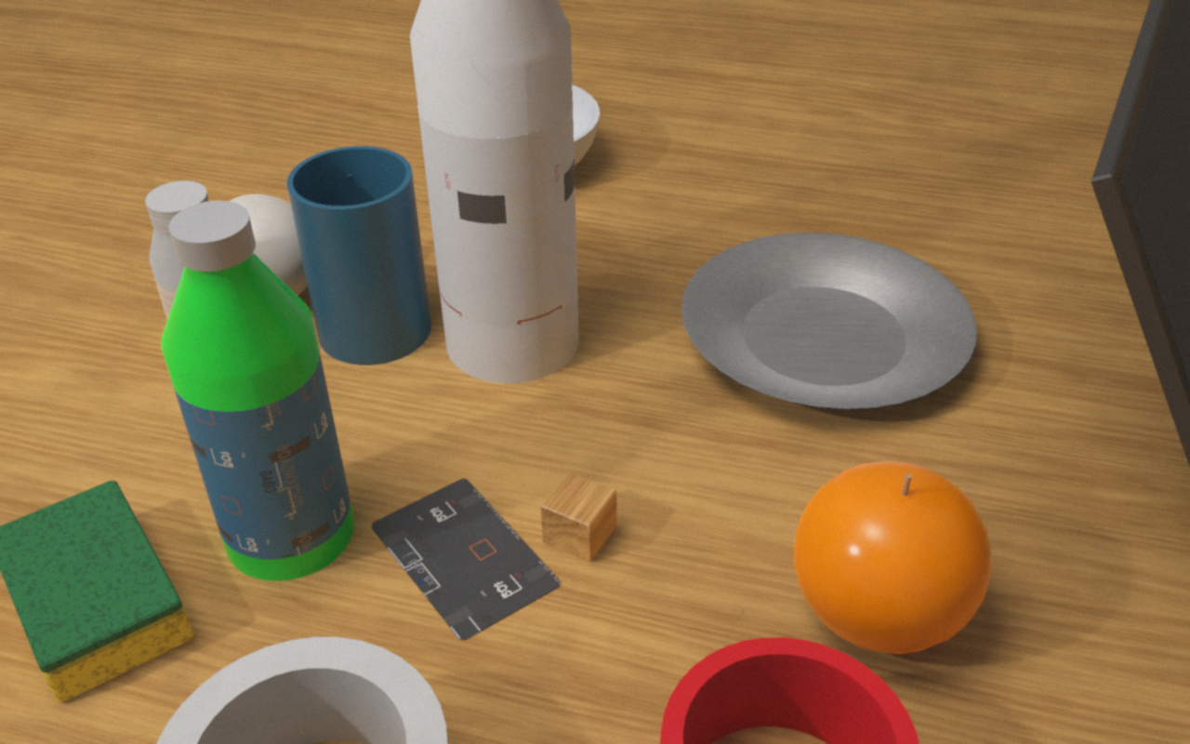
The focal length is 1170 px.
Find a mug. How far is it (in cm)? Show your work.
Position in the image: (362, 253)
Edges: (343, 147), (386, 363)
Apparent size = √((386 − 343)² + (363 − 147)²) = 220 px
Actual size ≈ 12.0 cm
Distance = focal length × actual size ÷ apparent size = 1170 × 12.0 ÷ 220 = 63.8 cm
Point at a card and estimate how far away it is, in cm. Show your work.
Position in the image: (465, 558)
Edges: (421, 590), (506, 522)
Apparent size = √((506 − 421)² + (590 − 522)²) = 109 px
Actual size ≈ 5.3 cm
Distance = focal length × actual size ÷ apparent size = 1170 × 5.3 ÷ 109 = 56.9 cm
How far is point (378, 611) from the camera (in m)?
0.523
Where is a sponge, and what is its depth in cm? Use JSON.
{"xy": [89, 590], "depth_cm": 49.9}
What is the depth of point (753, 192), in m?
0.795
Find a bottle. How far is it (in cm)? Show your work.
Position in the image: (254, 401)
Edges: (181, 411), (323, 367)
Apparent size = √((323 − 181)² + (411 − 367)²) = 149 px
Actual size ≈ 5.9 cm
Distance = focal length × actual size ÷ apparent size = 1170 × 5.9 ÷ 149 = 46.3 cm
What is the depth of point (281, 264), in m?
0.660
